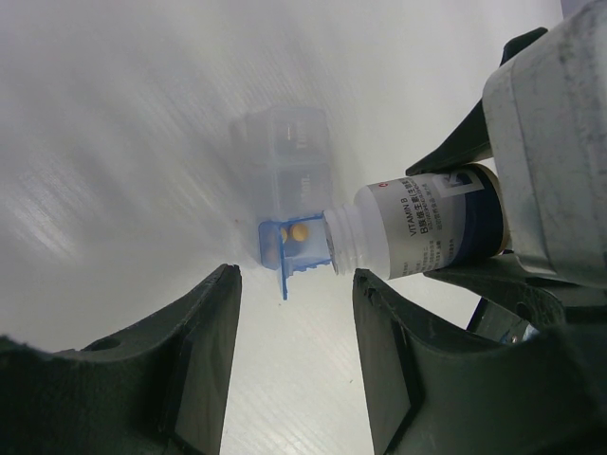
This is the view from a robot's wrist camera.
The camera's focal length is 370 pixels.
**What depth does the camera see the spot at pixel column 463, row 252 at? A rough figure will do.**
18 cm

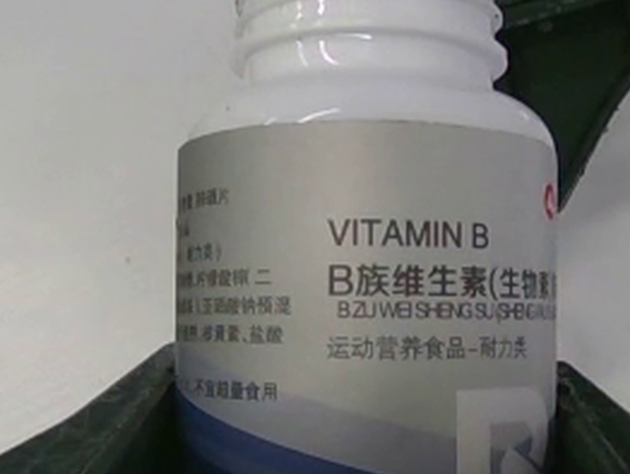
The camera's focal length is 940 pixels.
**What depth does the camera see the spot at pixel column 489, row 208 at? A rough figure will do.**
11 cm

